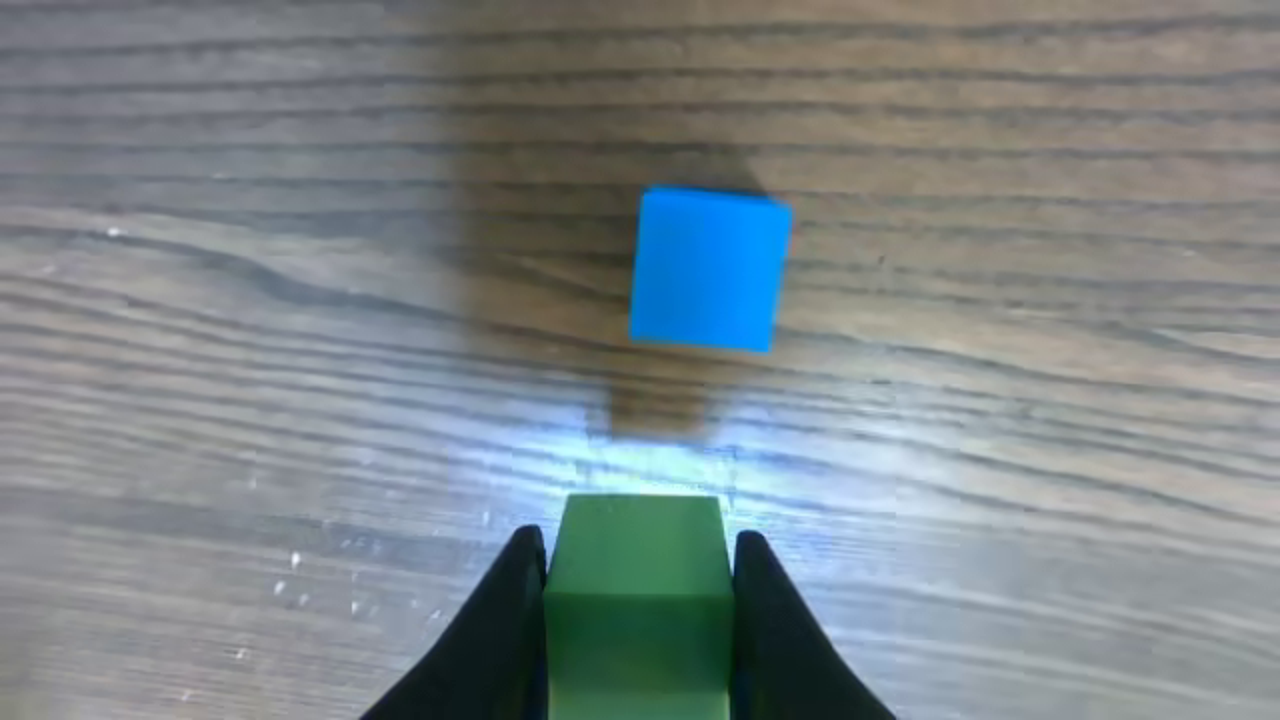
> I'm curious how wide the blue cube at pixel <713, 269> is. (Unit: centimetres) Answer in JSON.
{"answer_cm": 2.7}
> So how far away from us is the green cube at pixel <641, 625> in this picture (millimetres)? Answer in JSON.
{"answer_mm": 83}
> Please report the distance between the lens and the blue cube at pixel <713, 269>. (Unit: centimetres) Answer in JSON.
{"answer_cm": 11.8}
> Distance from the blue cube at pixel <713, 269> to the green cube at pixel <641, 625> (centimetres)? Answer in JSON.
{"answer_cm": 6.3}
